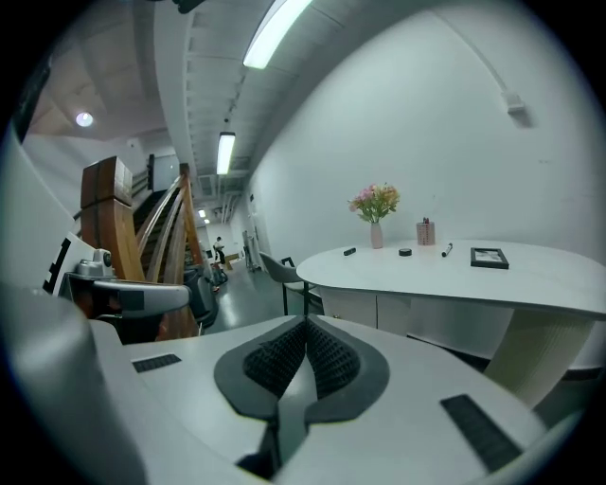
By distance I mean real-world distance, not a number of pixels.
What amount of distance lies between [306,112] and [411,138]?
44.27 inches

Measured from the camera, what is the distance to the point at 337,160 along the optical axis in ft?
3.403

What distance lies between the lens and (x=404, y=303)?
0.459m

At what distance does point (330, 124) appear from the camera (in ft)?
3.237

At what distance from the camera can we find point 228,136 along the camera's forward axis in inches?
62.67

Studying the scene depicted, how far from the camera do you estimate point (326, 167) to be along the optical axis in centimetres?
115.6

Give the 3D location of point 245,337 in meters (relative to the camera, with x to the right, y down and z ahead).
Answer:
(-0.031, 0.049, 0.063)

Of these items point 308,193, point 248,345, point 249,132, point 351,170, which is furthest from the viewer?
point 249,132

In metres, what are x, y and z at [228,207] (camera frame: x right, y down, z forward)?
(-2.517, -1.108, 4.327)

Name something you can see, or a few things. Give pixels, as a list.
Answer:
- desk (445, 276)

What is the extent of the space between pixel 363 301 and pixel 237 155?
3.507 m

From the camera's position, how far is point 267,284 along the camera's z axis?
2.778 meters

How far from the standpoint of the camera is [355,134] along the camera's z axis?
84.2 cm

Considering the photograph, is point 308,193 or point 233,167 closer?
point 308,193

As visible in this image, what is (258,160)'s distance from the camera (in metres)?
2.491

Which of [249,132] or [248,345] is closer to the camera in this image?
[248,345]

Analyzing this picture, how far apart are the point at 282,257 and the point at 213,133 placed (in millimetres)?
2423

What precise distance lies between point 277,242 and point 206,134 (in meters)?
2.222
